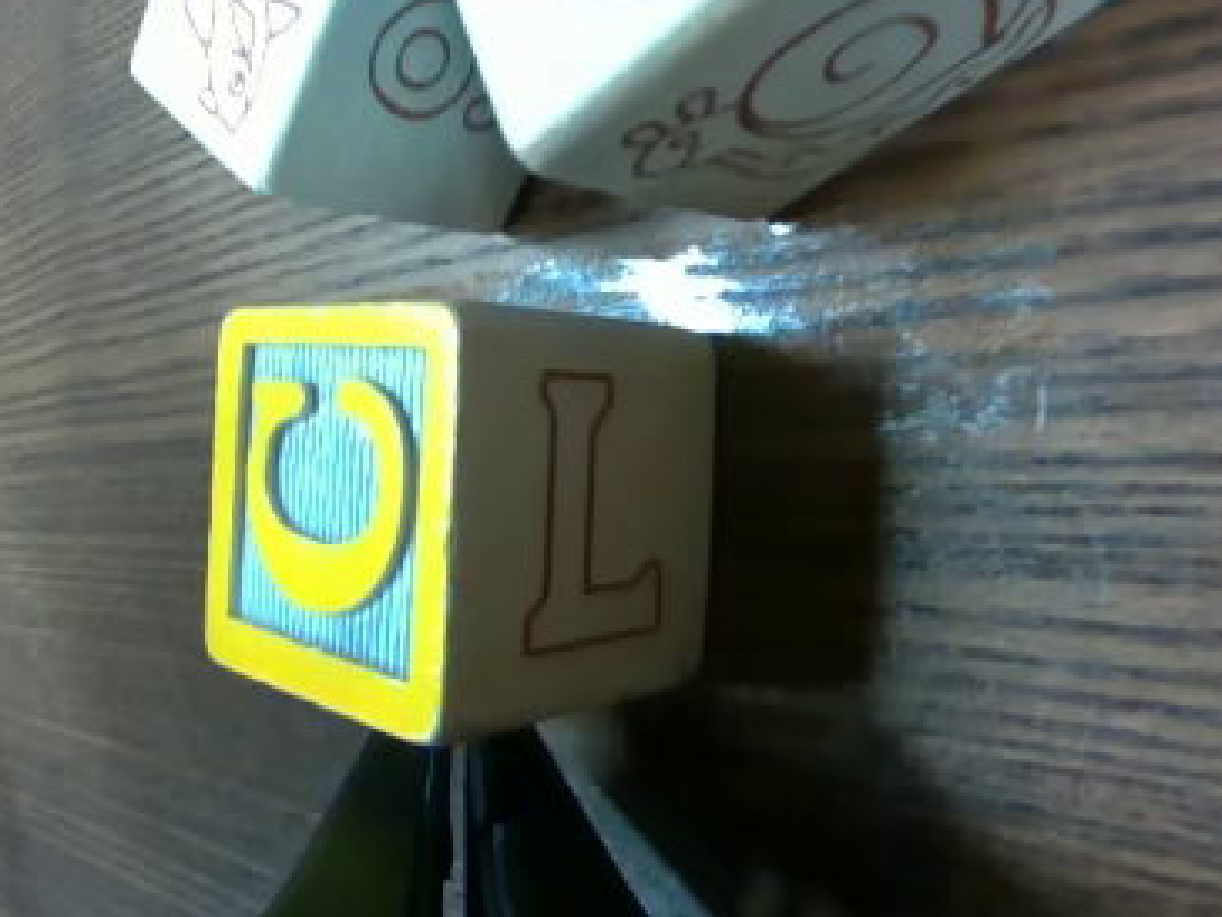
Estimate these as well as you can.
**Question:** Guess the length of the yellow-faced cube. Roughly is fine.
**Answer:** 4 cm.

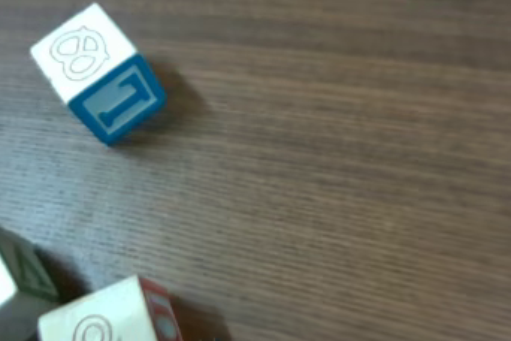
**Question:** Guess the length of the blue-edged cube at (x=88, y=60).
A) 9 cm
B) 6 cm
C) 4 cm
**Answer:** C

